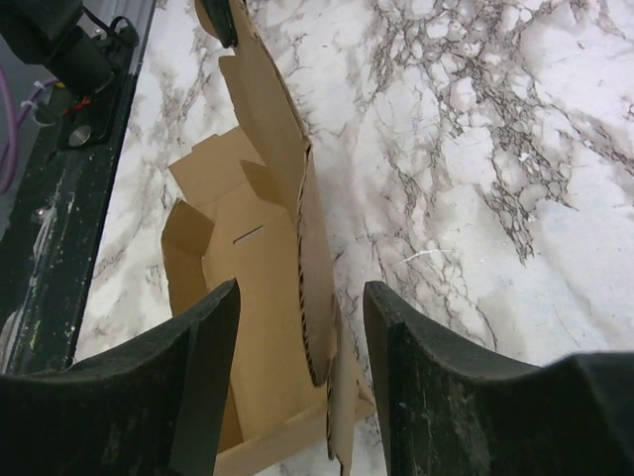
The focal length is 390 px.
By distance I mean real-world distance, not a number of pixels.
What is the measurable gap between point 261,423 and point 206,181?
216mm

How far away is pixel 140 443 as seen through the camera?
66 mm

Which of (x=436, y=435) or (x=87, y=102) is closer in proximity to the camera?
(x=436, y=435)

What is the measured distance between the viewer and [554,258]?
0.272 metres

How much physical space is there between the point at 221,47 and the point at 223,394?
18.03 inches

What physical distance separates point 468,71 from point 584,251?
19.3cm

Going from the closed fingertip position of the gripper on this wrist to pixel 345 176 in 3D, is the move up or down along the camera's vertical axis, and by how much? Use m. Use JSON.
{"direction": "up", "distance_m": 0.075}

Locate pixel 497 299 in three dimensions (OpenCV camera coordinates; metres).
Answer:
(0.125, 0.042, 0.270)

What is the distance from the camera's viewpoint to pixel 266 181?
12.99 inches

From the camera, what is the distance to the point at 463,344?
85 millimetres

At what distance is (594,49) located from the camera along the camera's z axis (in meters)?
0.335

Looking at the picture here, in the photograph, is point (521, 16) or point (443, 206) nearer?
point (443, 206)

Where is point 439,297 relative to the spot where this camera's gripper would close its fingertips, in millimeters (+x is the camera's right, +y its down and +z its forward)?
(94, 23, 132)

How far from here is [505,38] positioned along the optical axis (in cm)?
36.5

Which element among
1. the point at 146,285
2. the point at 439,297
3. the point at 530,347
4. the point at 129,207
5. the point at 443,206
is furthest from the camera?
the point at 129,207

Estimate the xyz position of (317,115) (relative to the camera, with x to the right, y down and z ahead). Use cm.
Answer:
(-0.1, -12.2, 38.4)

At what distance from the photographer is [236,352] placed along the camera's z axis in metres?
0.295

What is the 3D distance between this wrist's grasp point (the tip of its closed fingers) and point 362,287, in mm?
157

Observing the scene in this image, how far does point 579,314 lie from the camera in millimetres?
254

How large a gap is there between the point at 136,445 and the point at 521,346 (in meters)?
0.253

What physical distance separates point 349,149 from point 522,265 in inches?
6.88

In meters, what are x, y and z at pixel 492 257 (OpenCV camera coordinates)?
(0.127, 0.013, 0.283)

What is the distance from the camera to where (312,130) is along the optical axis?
378 mm

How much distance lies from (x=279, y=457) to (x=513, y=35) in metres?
0.403

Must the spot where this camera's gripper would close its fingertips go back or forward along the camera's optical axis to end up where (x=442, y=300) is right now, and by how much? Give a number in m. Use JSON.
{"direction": "forward", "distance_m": 0.130}

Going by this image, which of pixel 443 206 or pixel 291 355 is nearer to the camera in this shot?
pixel 291 355

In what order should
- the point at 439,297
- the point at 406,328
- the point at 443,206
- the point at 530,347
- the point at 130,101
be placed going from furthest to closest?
the point at 130,101, the point at 443,206, the point at 439,297, the point at 530,347, the point at 406,328
